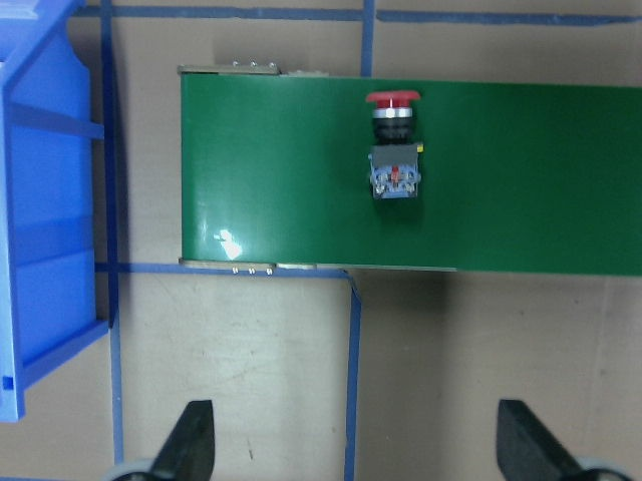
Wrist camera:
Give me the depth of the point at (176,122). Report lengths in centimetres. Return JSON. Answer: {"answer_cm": 43.9}
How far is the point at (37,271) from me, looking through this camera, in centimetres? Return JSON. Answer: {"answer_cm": 36.2}
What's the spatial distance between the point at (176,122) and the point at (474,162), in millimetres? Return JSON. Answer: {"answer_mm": 274}
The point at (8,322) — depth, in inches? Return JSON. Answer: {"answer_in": 12.7}
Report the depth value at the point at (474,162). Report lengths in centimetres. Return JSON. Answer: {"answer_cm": 36.9}
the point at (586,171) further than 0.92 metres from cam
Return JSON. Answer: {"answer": false}
